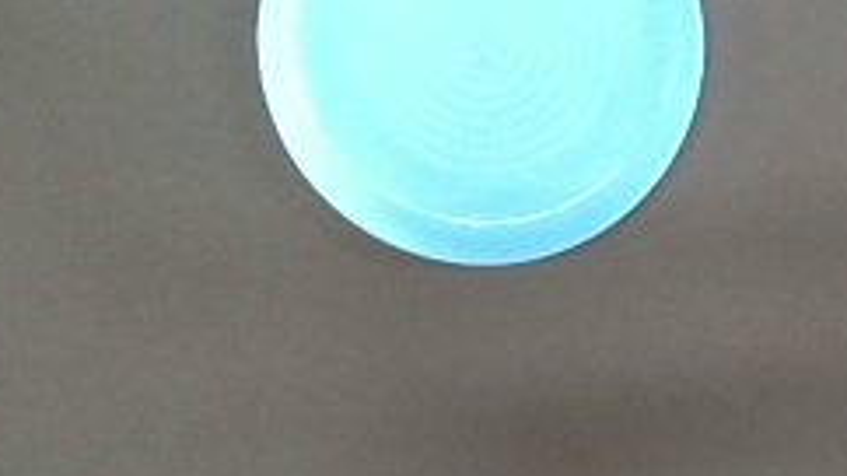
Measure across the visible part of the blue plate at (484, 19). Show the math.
Physical size ≈ 18.3 cm
Edges: (260, 42), (701, 42)
Size in the image = 701 − 260 = 441 px
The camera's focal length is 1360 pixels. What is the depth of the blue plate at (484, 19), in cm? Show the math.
Distance from the camera = focal length × physical size / size in the image = 1360 × 18.3 / 441 = 56.4 cm
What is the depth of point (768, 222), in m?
0.601
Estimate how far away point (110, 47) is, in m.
0.575
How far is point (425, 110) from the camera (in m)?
0.582
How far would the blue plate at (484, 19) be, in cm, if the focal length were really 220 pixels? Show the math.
Distance from the camera = focal length × physical size / size in the image = 220 × 18.3 / 441 = 9.1 cm
